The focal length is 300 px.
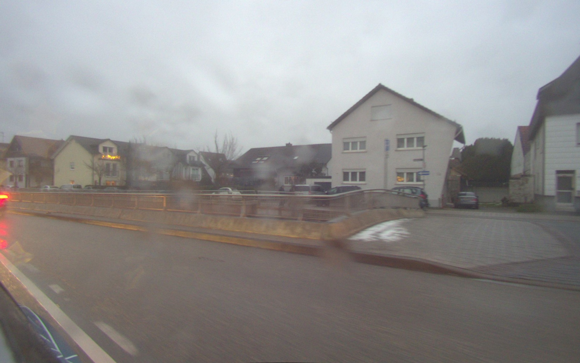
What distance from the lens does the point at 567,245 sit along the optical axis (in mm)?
5843

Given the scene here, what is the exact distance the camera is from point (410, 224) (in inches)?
340

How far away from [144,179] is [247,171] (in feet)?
56.0

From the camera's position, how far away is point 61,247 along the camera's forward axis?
291 inches

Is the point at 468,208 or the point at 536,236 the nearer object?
the point at 536,236

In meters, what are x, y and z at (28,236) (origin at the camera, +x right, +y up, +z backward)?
(-7.81, -1.65, -9.17)

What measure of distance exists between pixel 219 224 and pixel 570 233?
29.9 feet

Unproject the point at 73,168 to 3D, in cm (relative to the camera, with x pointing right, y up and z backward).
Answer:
(-3536, 201, -5022)

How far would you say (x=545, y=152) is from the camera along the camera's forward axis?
2160 centimetres

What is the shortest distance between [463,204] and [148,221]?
23.9 m

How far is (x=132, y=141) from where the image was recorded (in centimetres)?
4760

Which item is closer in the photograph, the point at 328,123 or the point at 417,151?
the point at 417,151

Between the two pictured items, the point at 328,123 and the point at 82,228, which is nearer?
the point at 82,228

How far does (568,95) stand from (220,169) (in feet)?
81.5

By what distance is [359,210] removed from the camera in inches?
343

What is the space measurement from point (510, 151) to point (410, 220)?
46.2 meters

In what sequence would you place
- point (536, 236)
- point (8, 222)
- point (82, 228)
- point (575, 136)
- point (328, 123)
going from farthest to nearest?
point (328, 123), point (575, 136), point (8, 222), point (82, 228), point (536, 236)

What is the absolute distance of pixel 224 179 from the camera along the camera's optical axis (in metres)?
46.3

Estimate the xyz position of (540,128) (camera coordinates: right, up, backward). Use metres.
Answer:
(20.49, 4.05, -24.23)

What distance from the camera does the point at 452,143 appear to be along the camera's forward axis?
2307 centimetres

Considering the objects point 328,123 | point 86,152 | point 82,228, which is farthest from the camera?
point 86,152

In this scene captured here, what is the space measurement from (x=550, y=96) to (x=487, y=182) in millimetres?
23515

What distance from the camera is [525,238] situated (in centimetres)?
642
